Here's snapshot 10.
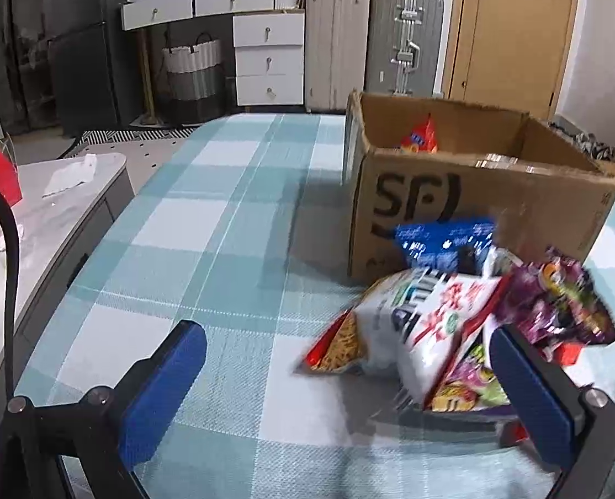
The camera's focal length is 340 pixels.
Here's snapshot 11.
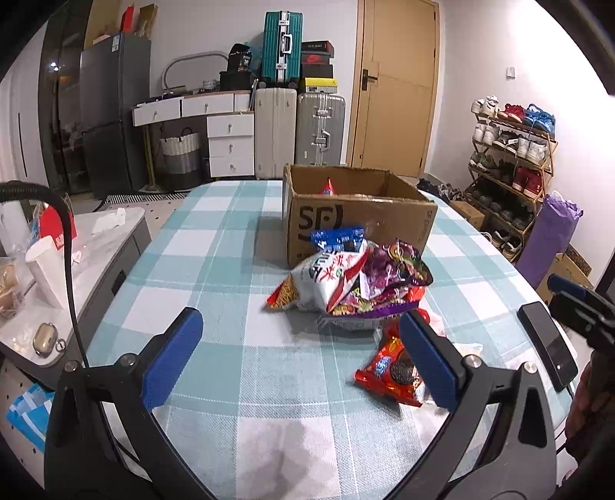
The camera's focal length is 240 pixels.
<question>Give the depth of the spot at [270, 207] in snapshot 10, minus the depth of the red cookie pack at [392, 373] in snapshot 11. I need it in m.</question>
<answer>0.190 m.</answer>
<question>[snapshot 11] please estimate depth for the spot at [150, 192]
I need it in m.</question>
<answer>1.937 m.</answer>
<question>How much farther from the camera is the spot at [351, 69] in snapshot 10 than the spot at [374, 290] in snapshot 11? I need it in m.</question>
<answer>1.359 m.</answer>
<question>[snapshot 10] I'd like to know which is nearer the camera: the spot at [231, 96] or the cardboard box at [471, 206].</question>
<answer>The cardboard box at [471, 206].</answer>
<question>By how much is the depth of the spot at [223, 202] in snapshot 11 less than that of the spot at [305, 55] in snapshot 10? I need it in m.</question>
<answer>1.035 m.</answer>
